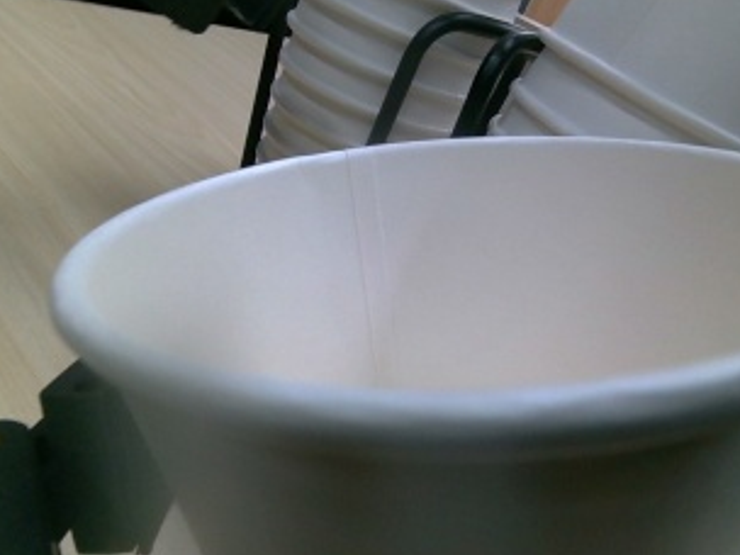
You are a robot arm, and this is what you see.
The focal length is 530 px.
the point at (171, 144) depth value	30.5cm
the point at (529, 108) or the point at (704, 10) farther away	the point at (529, 108)
the point at (378, 81) depth (from camera)	18.8cm
lens-to-point at (617, 118) distance	13.4cm
